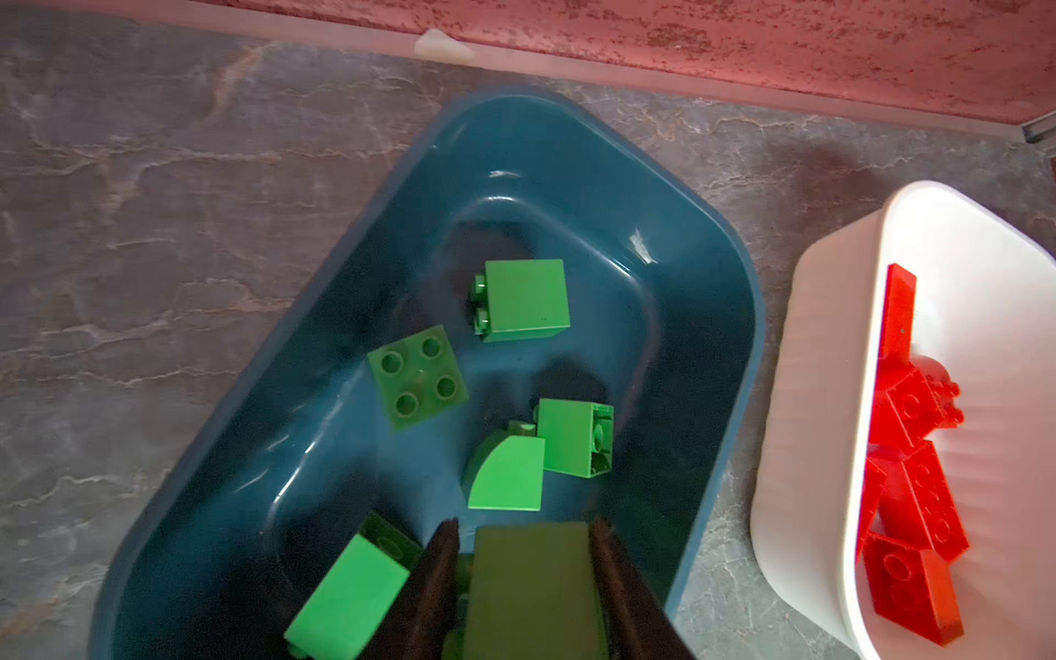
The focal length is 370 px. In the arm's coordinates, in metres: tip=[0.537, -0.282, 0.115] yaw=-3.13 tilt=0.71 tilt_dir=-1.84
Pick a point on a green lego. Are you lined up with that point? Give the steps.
Green lego: at (534, 583)
Going straight down, the gripper lands at: (521, 542)
Gap right in the image ≈ -0.001 m
Gap up in the image ≈ -0.003 m
Image right, in the arm's axes = (cos(yaw), sin(yaw)) = (cos(-3.13), sin(-3.13)) = (-1.000, -0.012)
Image up, in the arm's axes = (-sin(yaw), cos(yaw)) = (0.012, -1.000)
Move = gap right × image right + gap up × image up = -0.001 × (-1.000, -0.012) + (-0.003) × (0.012, -1.000) = (0.001, 0.003) m
Goal = tip + move = (0.537, -0.282) + (0.001, 0.003) = (0.538, -0.279) m
Distance to move = √(0.001² + 0.003²) = 0.003 m
Lined up (within 0.02 m)? 0.003 < 0.02, so yes
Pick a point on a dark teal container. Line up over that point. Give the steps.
Dark teal container: at (743, 297)
Going straight down, the gripper lands at: (521, 542)
Gap right in the image ≈ 0.113 m
Gap up in the image ≈ 0.078 m
Image right, in the arm's axes = (cos(yaw), sin(yaw)) = (cos(-3.13), sin(-3.13)) = (-1.000, -0.012)
Image up, in the arm's axes = (-sin(yaw), cos(yaw)) = (0.012, -1.000)
Move = gap right × image right + gap up × image up = 0.113 × (-1.000, -0.012) + 0.078 × (0.012, -1.000) = (-0.112, -0.079) m
Goal = tip + move = (0.537, -0.282) + (-0.112, -0.079) = (0.425, -0.361) m
Distance to move = √((-0.112)² + (-0.079)²) = 0.137 m
Lined up before moving (within 0.02 m)? 0.137 ≥ 0.02, so no
